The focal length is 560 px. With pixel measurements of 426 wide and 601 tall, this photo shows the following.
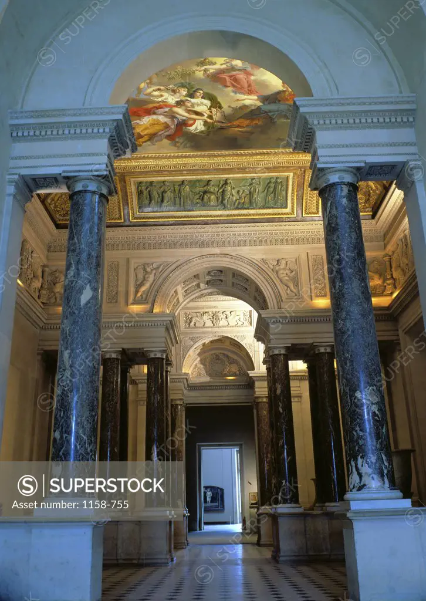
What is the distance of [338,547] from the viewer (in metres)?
11.8

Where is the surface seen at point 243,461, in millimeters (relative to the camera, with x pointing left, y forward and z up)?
(-1213, 22406, -6463)

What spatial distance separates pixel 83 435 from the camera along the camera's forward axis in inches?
257

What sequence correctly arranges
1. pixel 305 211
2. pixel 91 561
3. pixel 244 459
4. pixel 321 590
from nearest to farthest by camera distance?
pixel 91 561
pixel 321 590
pixel 305 211
pixel 244 459

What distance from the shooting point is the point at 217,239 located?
14.4 metres

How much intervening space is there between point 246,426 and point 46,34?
1774 cm

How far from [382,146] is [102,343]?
8.40 m

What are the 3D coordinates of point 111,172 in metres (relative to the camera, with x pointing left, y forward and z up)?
(1.42, 7.81, 1.79)

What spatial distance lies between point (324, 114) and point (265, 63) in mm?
1733

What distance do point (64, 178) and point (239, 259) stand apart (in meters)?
7.13

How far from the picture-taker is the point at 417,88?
299 inches

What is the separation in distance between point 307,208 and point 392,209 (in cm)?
208

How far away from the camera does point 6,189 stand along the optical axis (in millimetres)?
7543

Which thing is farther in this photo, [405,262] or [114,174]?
[405,262]

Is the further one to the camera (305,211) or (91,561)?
(305,211)

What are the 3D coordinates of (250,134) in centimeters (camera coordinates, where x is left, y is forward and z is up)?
(-87, 1288, 382)

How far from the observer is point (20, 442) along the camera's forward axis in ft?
41.5

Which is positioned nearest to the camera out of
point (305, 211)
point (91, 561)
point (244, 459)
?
point (91, 561)

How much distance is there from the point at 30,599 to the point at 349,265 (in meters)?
5.25

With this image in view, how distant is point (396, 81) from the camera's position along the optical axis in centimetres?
793

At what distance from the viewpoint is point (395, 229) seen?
13.5m

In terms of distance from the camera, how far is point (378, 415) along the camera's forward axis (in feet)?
21.2

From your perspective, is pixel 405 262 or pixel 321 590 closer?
pixel 321 590
